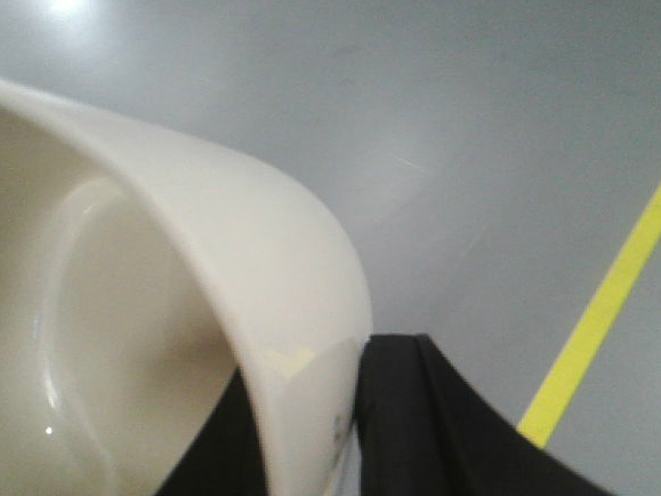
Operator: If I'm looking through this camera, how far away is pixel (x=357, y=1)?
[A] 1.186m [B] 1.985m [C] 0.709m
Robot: B
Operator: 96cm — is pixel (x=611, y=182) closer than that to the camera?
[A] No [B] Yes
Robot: A
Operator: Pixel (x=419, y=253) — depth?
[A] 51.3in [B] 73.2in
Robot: A
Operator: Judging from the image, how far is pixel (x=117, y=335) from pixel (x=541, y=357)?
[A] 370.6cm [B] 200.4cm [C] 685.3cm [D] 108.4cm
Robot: D
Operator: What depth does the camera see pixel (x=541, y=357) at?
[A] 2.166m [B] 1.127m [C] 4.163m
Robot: B
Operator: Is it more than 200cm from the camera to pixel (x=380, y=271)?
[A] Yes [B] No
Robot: B
